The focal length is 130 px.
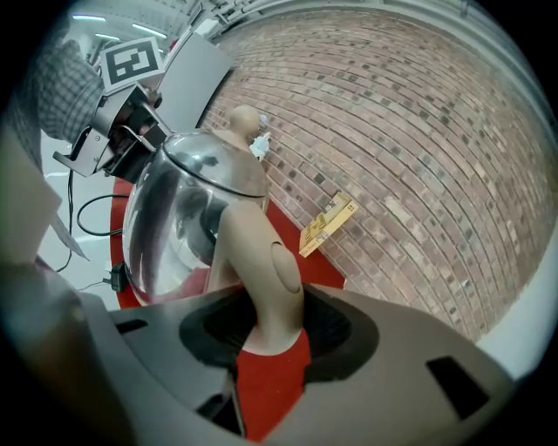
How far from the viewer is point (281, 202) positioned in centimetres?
64.8

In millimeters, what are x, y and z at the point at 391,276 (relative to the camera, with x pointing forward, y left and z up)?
(403, -449, -216)

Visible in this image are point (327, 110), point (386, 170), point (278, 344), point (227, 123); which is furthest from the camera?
point (227, 123)

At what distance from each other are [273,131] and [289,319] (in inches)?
31.05

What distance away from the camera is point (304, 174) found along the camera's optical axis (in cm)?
57.1

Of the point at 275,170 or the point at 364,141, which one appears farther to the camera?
the point at 275,170

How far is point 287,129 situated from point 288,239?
548mm

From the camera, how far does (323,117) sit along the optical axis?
48.8cm

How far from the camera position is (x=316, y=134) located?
518 mm

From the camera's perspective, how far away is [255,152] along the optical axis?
55.9 cm

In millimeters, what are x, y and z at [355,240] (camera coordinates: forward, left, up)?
(478, -310, -75)

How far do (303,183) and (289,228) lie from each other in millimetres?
216

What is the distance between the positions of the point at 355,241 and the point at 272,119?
751mm

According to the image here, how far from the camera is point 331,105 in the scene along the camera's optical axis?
46.0cm

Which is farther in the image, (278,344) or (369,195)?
(369,195)

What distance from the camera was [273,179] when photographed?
661mm

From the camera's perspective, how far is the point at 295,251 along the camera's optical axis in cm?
44.5

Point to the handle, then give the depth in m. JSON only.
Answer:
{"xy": [270, 280], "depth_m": 0.085}
